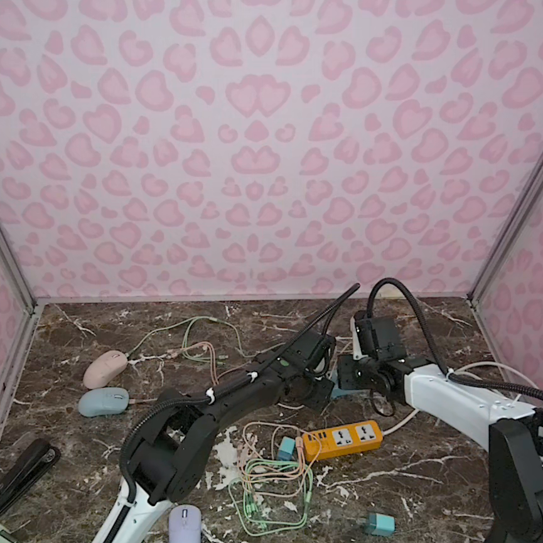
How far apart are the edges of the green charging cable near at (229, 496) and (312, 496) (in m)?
0.159
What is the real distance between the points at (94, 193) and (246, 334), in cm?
47.8
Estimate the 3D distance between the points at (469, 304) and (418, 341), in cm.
22.4
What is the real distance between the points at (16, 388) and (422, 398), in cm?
86.5
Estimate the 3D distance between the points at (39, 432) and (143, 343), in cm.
30.9
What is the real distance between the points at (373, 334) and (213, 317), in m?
0.508
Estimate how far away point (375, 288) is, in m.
0.803
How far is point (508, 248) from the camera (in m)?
1.120
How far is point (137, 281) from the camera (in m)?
1.245
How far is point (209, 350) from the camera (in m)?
1.103
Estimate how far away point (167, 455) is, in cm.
62.3
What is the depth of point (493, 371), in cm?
108.8
